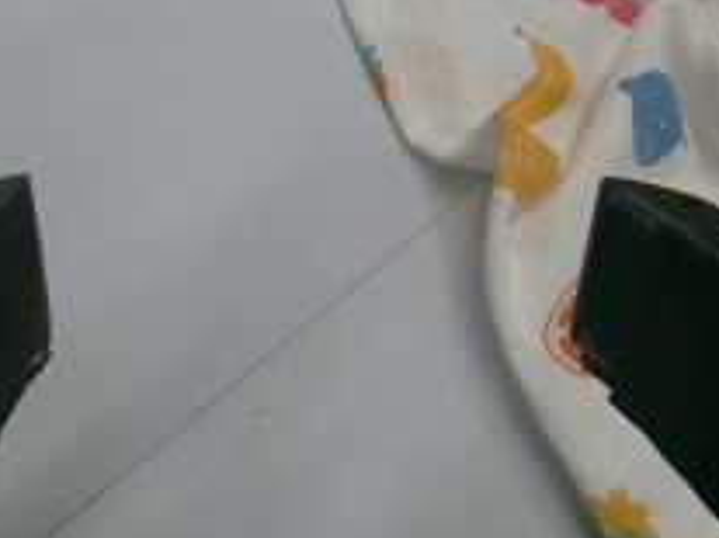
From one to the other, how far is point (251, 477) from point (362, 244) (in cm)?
6.3

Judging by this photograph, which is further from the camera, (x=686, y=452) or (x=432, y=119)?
(x=432, y=119)

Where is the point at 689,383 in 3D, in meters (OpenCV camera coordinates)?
(0.038, 0.013, 0.093)

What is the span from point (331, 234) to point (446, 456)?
5.7 centimetres

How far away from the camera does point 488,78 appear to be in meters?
0.219

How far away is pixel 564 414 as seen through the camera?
0.173 m

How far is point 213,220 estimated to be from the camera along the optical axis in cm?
16.9

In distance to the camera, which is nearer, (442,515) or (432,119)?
(442,515)

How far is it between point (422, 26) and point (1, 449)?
16.0cm

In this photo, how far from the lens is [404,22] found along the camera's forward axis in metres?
0.219

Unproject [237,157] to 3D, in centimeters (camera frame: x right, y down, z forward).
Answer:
(-3.0, -2.7, 18.0)

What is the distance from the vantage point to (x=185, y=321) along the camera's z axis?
0.508ft

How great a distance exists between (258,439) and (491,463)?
51mm

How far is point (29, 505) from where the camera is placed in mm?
126

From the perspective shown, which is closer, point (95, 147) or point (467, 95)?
point (95, 147)

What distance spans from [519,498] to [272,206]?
0.084 metres

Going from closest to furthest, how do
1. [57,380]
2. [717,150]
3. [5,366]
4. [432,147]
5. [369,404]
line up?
[5,366] → [57,380] → [369,404] → [432,147] → [717,150]

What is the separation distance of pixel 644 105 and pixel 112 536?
18.0 centimetres

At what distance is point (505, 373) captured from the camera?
0.178 m

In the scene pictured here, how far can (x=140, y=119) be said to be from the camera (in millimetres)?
175

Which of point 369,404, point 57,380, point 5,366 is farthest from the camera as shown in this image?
point 369,404

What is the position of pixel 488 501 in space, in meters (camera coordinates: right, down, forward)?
(0.026, 0.049, 0.161)

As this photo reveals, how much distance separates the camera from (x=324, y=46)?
8.19 inches
